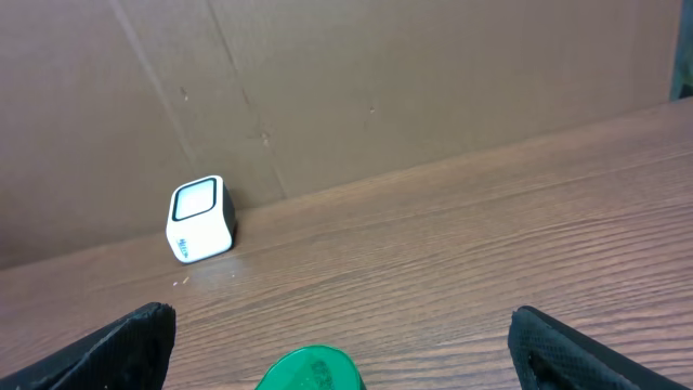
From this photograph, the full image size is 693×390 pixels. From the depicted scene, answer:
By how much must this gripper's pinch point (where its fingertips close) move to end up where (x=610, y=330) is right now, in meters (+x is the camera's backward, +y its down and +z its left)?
(-0.166, 0.068, -0.201)

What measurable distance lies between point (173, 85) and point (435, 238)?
484 mm

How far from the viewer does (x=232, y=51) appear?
55.2 centimetres

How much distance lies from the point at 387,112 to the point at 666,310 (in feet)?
1.394

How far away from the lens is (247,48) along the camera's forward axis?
1.797 ft

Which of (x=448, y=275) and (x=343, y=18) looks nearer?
(x=448, y=275)

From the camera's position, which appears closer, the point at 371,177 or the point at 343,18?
the point at 343,18

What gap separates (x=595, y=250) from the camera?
1.097ft

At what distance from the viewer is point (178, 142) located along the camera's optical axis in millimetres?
626

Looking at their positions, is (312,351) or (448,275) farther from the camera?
(448,275)

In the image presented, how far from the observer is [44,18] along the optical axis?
0.545 meters

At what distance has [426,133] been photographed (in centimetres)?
59.4

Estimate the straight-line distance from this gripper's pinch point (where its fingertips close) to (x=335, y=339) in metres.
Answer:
0.255

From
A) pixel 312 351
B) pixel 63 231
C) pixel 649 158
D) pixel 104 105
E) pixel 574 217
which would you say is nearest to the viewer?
pixel 312 351

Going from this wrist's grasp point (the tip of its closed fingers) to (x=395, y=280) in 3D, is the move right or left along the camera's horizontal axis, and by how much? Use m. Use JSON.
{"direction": "right", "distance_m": 0.057}

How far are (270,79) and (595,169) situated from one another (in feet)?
1.595

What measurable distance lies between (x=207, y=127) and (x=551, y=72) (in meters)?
0.569

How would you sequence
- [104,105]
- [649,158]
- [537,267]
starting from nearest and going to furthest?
[537,267], [649,158], [104,105]

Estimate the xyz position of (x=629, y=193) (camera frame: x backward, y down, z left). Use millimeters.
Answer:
(-394, 0, -324)

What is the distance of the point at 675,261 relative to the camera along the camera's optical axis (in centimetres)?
29.9

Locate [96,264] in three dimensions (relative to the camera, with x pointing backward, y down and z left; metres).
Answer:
(-0.637, 0.130, 0.451)

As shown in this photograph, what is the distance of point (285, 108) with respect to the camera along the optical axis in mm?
588

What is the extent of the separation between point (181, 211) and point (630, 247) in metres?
0.567

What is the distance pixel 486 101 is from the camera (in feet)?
1.855

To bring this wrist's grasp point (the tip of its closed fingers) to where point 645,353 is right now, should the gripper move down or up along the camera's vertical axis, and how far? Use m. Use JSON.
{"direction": "down", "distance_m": 0.076}

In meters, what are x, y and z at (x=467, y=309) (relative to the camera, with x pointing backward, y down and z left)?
(-0.316, 0.104, -0.112)

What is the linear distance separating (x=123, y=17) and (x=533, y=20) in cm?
61.8
